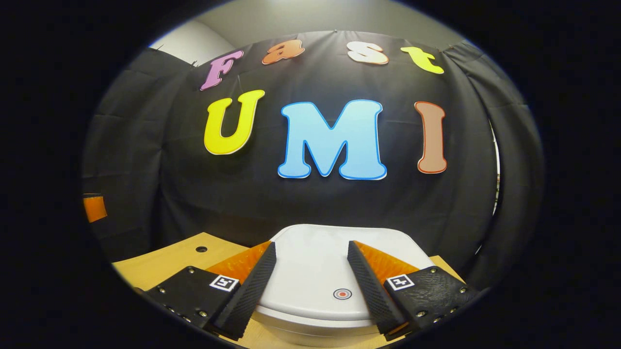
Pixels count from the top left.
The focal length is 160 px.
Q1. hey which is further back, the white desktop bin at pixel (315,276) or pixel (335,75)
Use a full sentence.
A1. Given the white desktop bin at pixel (315,276) and pixel (335,75), the farther one from the lens is pixel (335,75).

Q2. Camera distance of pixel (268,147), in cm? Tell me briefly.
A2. Looking through the camera, pixel (268,147) is about 50.8 cm away.

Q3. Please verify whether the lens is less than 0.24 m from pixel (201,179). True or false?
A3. false

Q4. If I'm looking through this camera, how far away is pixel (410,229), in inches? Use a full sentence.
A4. From the viewpoint of this photo, pixel (410,229) is 17.6 in away.

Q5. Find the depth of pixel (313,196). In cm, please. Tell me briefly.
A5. Along the camera's viewing axis, pixel (313,196) is 48.8 cm out.

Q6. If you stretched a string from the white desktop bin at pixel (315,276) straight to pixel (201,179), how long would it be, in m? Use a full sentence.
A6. The 3D distance between the white desktop bin at pixel (315,276) and pixel (201,179) comes to 0.690 m.

